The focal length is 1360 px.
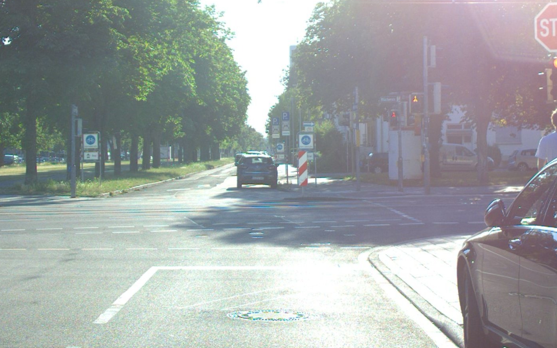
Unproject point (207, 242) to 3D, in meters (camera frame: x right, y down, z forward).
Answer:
(-1.19, 1.14, 22.94)

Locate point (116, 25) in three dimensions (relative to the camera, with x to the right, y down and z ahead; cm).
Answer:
(-631, -572, 5292)

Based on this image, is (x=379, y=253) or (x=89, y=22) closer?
(x=379, y=253)

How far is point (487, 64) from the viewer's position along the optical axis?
51986 millimetres

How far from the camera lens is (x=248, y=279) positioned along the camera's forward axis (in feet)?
53.2

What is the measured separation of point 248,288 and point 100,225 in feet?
40.8

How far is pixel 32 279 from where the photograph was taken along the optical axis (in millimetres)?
15726

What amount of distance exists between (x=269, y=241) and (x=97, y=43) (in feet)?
100

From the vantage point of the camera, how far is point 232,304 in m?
13.3

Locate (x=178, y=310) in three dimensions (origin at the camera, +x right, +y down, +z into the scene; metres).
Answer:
(-0.94, 1.27, 12.75)

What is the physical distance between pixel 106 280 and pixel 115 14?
37.6 meters

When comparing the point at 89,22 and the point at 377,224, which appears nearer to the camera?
the point at 377,224

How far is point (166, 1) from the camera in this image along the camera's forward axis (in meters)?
61.6

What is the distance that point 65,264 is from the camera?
1823 cm

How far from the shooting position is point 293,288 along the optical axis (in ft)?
50.2

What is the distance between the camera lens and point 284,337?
10966mm

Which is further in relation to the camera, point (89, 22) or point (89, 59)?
point (89, 22)

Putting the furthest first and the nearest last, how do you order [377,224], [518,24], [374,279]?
[518,24] → [377,224] → [374,279]

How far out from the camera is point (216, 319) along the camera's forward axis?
39.5ft

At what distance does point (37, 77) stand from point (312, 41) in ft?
61.4

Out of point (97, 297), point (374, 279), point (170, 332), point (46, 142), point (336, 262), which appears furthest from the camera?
point (46, 142)

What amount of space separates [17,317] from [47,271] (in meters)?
4.99

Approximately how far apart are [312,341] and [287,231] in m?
14.6
